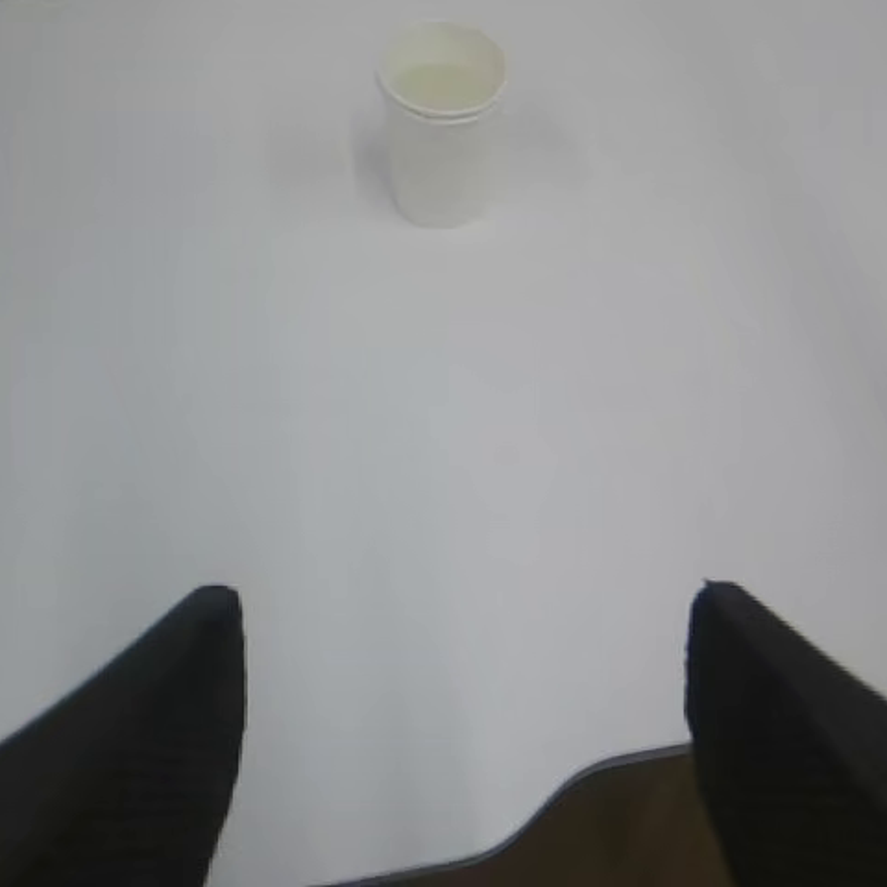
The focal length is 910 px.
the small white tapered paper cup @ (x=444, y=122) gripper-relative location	0.7 centimetres left, then 4.6 centimetres up, then 34.9 centimetres forward
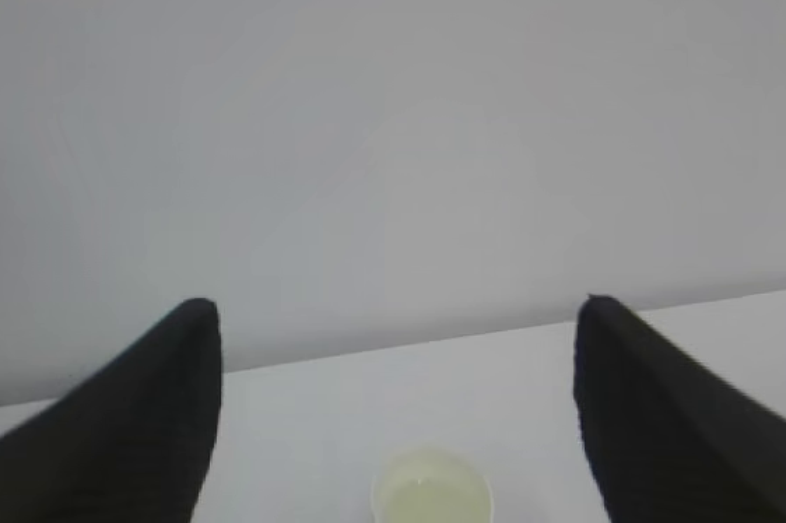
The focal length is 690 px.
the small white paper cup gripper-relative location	2.2 centimetres right, then 24.3 centimetres down, then 19.6 centimetres forward
